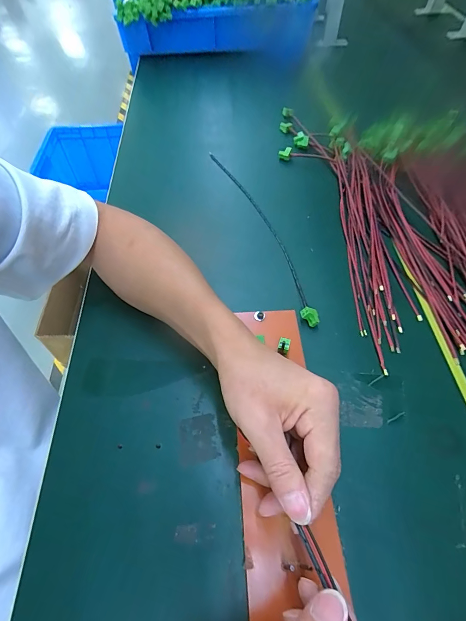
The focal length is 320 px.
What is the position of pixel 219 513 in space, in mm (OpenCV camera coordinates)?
(-11, 167, 252)

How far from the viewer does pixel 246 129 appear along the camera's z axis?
25.95 inches

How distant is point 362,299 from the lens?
377 millimetres

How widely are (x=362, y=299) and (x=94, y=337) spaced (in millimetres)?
305

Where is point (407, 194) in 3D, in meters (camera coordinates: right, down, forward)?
(0.235, -0.154, 0.459)

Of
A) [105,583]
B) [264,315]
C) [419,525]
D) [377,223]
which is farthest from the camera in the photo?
[377,223]

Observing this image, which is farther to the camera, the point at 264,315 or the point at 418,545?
the point at 264,315

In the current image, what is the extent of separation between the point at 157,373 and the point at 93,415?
0.236ft

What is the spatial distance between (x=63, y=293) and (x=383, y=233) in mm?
982

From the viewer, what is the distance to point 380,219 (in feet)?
1.49

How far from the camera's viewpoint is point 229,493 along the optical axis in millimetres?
261

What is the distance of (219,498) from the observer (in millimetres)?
259

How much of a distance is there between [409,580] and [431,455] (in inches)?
3.88

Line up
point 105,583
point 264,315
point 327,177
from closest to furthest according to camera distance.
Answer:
point 105,583 < point 264,315 < point 327,177

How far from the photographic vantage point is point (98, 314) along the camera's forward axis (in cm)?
36.2

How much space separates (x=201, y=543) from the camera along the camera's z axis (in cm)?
24.0

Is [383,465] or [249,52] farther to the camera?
[249,52]

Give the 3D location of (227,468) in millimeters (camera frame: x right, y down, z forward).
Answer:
(-6, 139, 273)

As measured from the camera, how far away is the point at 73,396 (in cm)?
31.4

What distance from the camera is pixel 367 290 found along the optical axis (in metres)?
0.39

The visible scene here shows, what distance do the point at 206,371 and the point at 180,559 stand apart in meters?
0.16

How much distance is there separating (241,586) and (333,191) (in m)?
0.48
